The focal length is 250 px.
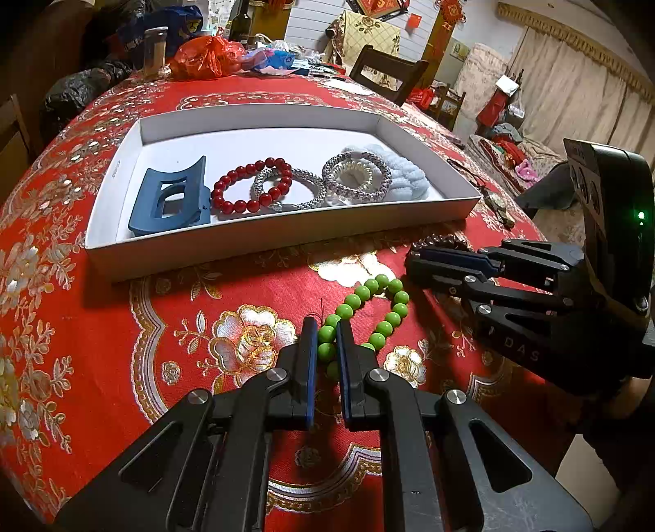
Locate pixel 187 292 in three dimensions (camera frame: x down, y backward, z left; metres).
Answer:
(0.014, -0.127, 0.077)

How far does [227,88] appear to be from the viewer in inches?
15.78

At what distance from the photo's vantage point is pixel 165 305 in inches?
4.68

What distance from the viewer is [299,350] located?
0.309 ft

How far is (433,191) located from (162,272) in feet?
0.92

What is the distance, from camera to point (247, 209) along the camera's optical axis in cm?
17.2

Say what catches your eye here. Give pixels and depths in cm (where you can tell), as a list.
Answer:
- red bead bracelet (250, 184)
- silver braided hair tie (315, 185)
- pale blue fluffy scrunchie (406, 180): 19.3 cm
- green bead bracelet (371, 314)
- red floral tablecloth (123, 328): 10.3 cm
- white tray (254, 242): 14.5 cm

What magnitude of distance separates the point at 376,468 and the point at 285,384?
2.80 inches

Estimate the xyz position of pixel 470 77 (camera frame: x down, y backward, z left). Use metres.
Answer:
(-2.629, -2.264, -2.015)

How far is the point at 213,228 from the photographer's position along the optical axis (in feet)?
0.39

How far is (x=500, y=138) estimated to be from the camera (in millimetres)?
2201

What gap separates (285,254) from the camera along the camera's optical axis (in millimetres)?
160

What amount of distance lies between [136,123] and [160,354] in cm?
24.6

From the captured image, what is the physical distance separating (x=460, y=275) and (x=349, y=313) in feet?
0.24

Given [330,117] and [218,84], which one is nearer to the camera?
[330,117]

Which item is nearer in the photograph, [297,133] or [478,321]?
[478,321]

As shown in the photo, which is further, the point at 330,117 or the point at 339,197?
the point at 330,117

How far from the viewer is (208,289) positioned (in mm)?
133
